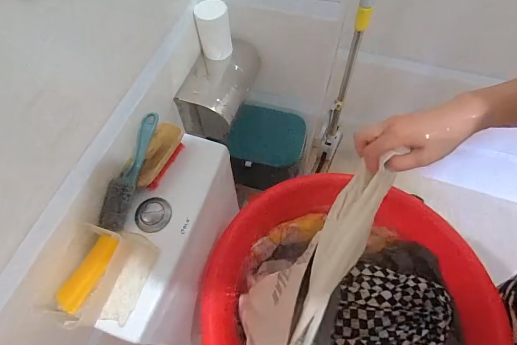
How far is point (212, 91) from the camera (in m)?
0.67
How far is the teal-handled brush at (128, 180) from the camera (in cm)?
52.7
